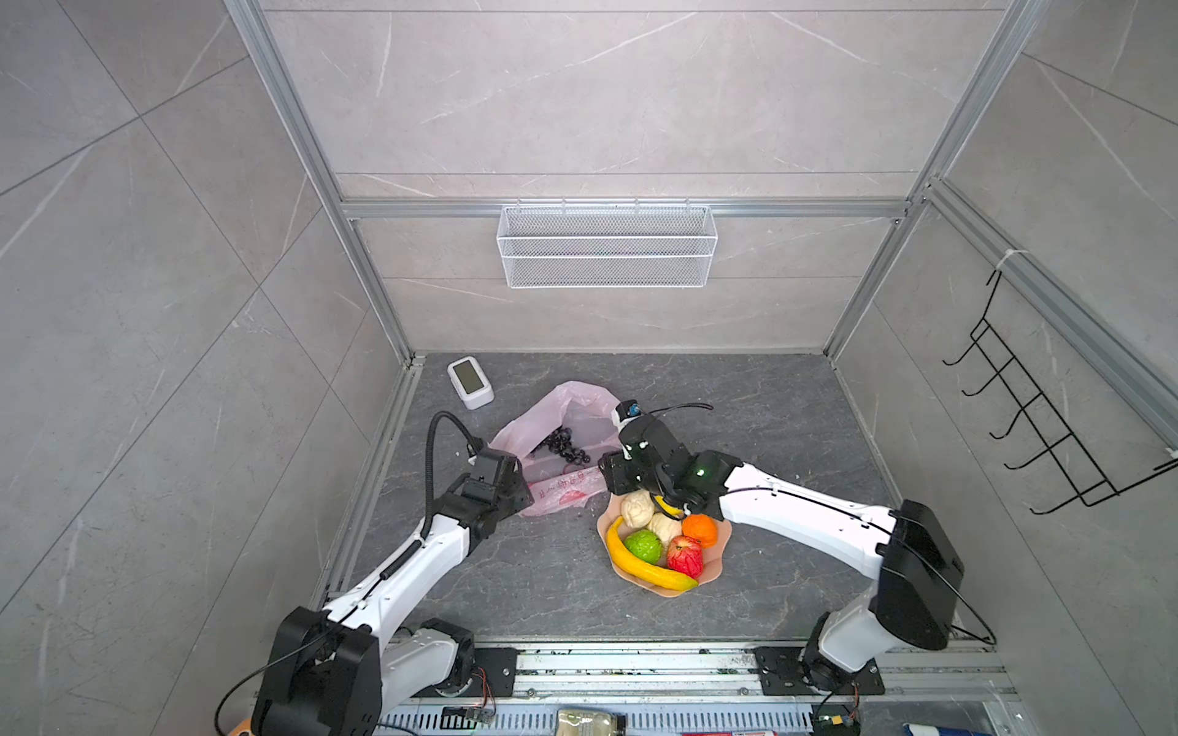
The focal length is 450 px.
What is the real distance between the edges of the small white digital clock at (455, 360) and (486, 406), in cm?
15.2
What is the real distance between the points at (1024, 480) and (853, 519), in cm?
48.9
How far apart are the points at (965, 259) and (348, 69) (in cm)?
115.8
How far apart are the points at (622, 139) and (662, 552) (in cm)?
77.5
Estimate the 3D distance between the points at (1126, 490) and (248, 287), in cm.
126.9
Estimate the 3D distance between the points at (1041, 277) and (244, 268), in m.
1.227
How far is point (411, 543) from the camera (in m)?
0.535
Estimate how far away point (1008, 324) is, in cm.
75.6
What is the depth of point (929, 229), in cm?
93.2
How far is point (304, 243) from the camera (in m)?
0.853
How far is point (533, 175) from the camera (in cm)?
89.9
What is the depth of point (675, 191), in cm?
92.5
